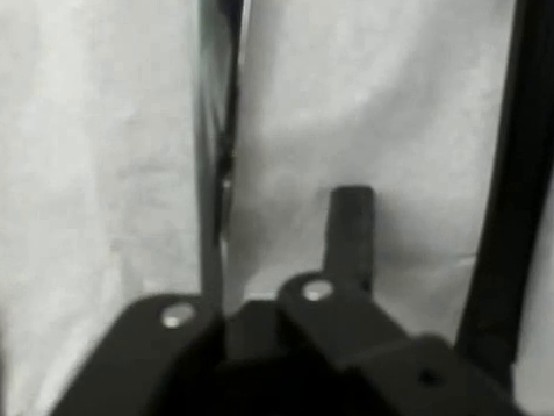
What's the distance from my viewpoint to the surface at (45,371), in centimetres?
17.6 centimetres.
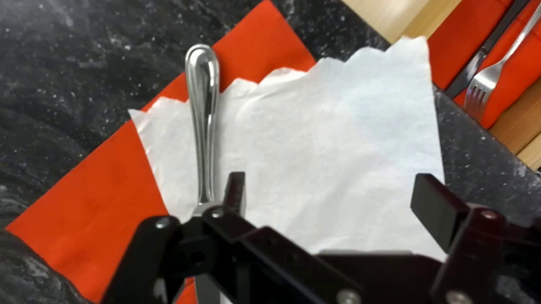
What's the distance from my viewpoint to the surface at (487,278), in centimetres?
7.6 centimetres.
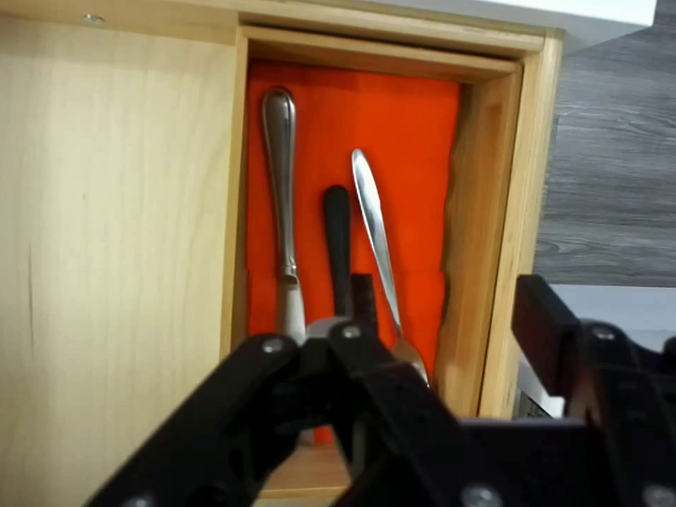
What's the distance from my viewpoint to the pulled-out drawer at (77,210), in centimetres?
31.4 centimetres.
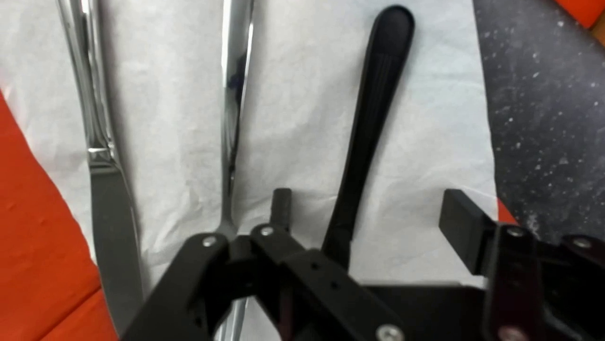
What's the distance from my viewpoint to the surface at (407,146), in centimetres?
15.6 centimetres.
